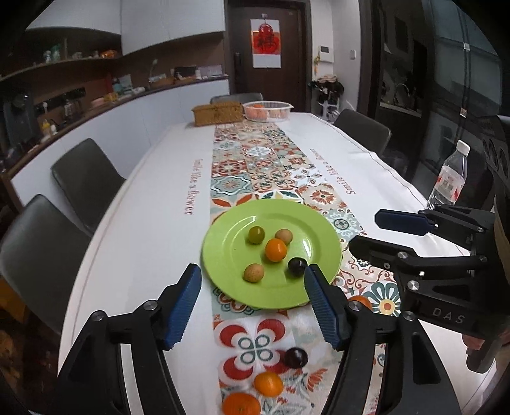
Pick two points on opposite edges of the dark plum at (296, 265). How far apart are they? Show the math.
Actual size ~ 2.7 cm
Opposite edges: (292, 275), (300, 257)
Size in pixels = sqrt((300 - 292)**2 + (275 - 257)**2) = 20 px
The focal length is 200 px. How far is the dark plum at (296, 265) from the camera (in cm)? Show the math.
Depth = focal length * actual size / size in pixels = 200 * 2.7 / 20 = 27.0 cm
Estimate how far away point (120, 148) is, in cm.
114.7
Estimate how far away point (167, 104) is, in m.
1.547
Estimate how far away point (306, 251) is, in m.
0.305
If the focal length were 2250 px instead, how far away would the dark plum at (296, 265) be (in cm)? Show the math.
Depth = focal length * actual size / size in pixels = 2250 * 2.7 / 20 = 303.8 cm
